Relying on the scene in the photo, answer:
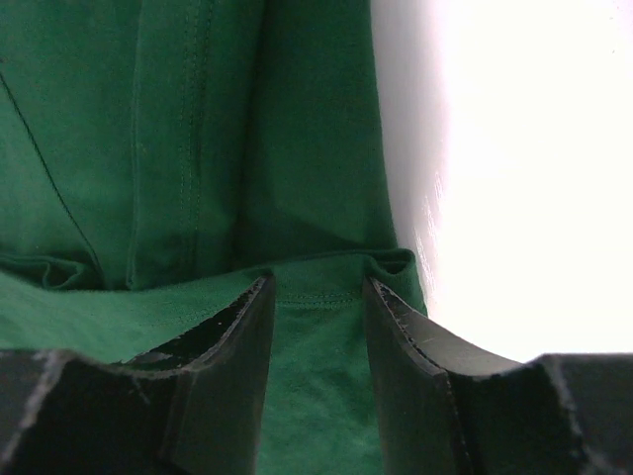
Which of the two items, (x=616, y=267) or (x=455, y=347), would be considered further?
(x=616, y=267)

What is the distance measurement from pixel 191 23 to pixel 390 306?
10.3 cm

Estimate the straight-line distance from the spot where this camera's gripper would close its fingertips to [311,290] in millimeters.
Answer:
7

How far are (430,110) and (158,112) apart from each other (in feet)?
0.306

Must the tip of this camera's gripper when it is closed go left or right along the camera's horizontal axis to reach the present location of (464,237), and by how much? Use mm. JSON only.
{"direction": "right", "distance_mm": 55}

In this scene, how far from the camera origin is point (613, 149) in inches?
4.86

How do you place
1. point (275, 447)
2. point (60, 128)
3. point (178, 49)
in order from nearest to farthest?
point (178, 49) < point (60, 128) < point (275, 447)

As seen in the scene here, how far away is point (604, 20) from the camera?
0.114 meters

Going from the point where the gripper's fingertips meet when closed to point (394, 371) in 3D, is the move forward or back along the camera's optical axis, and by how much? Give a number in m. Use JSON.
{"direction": "back", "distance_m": 0.058}

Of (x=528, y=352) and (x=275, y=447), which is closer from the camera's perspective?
(x=528, y=352)

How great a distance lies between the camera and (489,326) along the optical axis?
0.519 ft

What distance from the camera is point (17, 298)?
201 mm

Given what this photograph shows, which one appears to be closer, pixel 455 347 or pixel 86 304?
pixel 455 347

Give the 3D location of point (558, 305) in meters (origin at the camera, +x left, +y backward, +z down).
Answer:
(-0.090, -0.147, 0.028)

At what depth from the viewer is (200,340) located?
0.283 ft

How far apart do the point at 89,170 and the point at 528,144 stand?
0.168 m

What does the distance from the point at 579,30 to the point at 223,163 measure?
0.394ft

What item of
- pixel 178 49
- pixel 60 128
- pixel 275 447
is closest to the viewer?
pixel 178 49

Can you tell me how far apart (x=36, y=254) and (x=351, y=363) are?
0.162 m

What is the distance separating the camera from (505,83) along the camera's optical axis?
12.4cm

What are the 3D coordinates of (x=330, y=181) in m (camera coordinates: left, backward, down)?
(-0.003, -0.142, -0.019)

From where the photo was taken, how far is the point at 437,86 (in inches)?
5.12

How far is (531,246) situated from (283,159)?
0.314 ft

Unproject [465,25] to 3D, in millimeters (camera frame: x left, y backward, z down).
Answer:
(-45, -122, -64)

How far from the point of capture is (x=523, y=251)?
0.469 feet

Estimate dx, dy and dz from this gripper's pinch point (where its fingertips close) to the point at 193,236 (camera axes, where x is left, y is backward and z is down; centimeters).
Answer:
(4.9, -0.4, -1.6)

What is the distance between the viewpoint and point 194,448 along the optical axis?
0.216 feet
